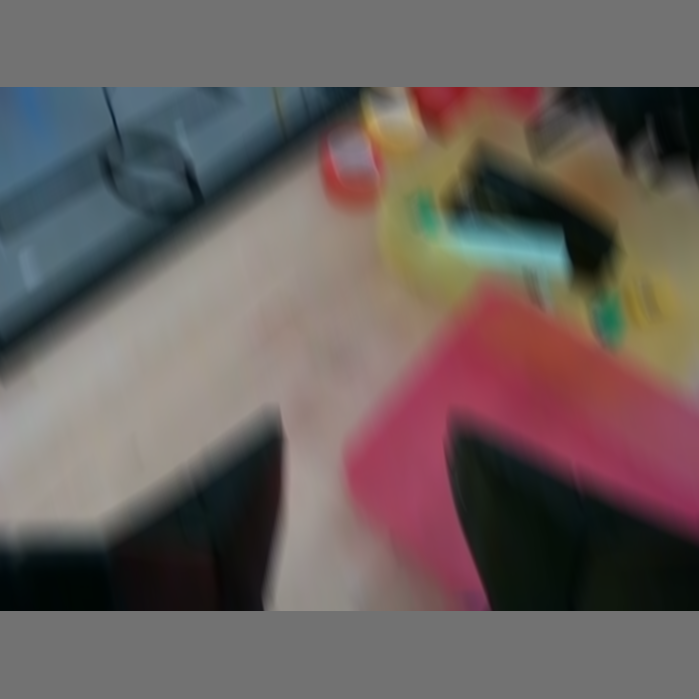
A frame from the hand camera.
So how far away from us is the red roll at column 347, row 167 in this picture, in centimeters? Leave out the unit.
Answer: 46
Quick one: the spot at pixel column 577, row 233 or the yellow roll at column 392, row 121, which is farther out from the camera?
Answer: yellow roll at column 392, row 121
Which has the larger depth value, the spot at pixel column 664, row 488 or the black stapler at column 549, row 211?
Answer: black stapler at column 549, row 211
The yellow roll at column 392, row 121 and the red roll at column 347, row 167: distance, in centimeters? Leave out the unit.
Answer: 9
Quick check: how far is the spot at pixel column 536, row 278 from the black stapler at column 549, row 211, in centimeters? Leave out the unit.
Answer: 6
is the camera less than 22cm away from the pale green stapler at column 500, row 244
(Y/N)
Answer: N.
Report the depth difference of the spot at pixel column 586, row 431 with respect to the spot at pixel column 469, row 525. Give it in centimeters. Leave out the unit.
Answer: 27
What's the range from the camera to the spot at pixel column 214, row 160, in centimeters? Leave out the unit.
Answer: 167
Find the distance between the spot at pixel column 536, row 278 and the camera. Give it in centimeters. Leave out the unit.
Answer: 39
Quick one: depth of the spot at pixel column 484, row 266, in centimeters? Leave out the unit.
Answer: 36
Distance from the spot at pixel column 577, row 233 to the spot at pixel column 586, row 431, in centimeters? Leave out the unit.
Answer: 16
